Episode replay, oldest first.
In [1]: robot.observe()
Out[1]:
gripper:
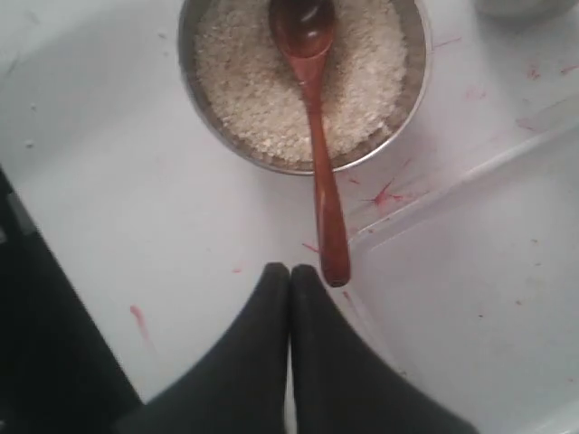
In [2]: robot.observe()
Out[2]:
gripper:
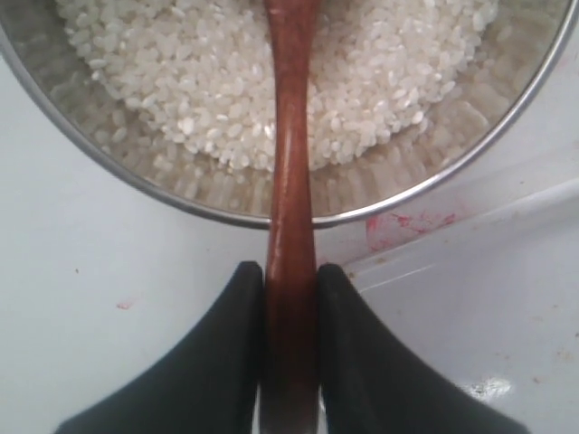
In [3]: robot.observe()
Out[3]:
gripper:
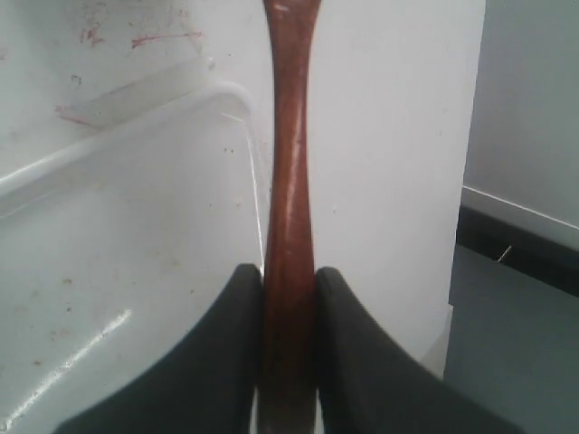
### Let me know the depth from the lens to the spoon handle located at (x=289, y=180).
around 4.2 inches

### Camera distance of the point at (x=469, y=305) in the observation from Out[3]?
around 43.2 inches

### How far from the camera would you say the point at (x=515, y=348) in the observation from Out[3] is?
around 40.2 inches

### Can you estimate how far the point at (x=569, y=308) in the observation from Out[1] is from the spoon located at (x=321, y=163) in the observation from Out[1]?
around 8.5 inches

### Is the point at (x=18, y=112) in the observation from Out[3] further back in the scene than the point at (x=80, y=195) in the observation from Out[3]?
no

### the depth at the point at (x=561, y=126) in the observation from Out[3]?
around 34.1 inches

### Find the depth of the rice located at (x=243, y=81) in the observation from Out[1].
around 10.3 inches

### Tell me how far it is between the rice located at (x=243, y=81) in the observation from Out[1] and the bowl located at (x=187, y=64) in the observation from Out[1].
around 1.3 inches

